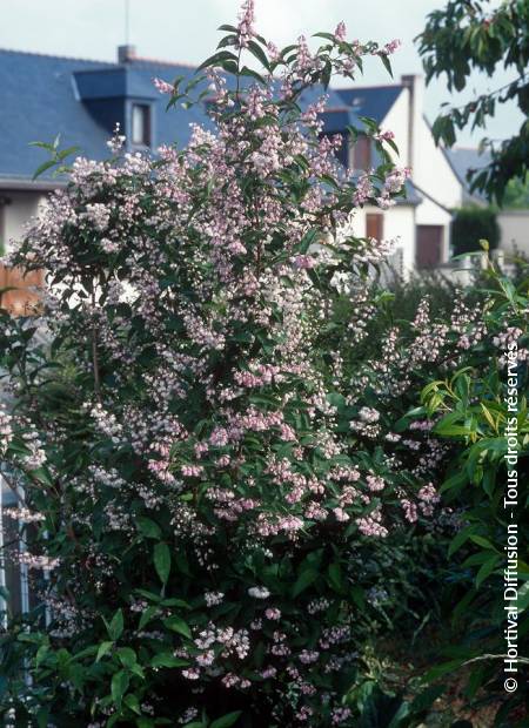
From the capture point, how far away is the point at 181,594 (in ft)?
11.3

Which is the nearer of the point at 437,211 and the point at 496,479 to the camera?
the point at 496,479

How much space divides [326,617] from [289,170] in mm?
1326

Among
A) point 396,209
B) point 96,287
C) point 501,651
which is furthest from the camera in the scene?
point 396,209

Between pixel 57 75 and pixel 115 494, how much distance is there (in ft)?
99.7

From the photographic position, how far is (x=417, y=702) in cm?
331

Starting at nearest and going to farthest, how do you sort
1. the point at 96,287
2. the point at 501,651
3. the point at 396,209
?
the point at 501,651 → the point at 96,287 → the point at 396,209

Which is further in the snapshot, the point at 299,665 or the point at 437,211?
the point at 437,211

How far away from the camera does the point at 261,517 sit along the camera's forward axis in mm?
3193

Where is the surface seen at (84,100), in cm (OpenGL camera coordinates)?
(-489, 715, -3194)

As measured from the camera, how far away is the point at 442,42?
7.91 meters

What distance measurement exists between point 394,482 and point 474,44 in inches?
190

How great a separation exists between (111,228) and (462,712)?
2.38 m

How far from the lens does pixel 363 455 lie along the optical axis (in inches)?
135

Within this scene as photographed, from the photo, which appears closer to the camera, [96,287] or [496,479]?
[496,479]

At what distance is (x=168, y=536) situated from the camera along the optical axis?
334 centimetres

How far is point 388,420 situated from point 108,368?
91 cm

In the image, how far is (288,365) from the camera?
11.2 feet

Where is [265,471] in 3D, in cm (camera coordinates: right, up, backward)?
(0, -30, -324)

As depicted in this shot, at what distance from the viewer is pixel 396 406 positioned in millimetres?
3670

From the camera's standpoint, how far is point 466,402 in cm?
319

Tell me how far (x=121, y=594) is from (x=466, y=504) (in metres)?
1.18

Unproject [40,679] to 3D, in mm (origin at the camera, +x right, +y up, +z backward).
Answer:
(-624, -880, -3285)
